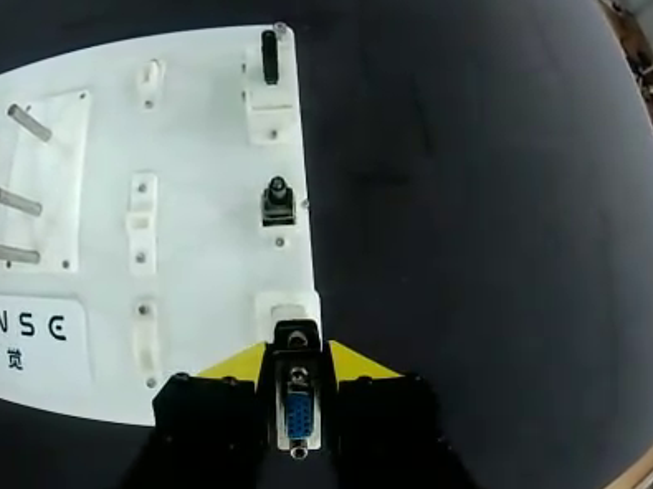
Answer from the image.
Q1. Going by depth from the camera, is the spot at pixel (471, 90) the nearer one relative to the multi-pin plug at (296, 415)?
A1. nope

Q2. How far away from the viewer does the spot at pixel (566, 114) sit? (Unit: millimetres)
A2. roughly 247 millimetres

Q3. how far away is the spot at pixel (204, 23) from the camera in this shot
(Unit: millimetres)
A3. roughly 205 millimetres

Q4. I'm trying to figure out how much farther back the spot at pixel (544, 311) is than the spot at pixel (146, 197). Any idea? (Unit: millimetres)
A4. roughly 41 millimetres

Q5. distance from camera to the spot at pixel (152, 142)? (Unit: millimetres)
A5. roughly 184 millimetres

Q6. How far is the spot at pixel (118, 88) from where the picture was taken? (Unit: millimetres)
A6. roughly 184 millimetres

